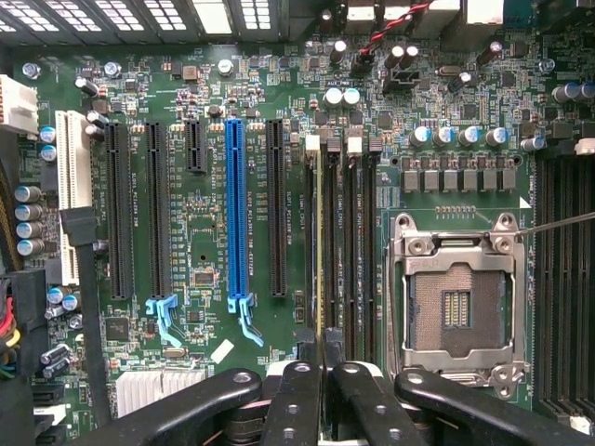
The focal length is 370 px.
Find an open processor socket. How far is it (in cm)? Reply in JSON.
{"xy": [456, 306], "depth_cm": 19.7}
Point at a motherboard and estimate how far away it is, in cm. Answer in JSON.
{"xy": [205, 233], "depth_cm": 19.6}
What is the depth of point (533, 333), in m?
0.20
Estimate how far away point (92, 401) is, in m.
0.19
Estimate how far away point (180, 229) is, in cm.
19.5
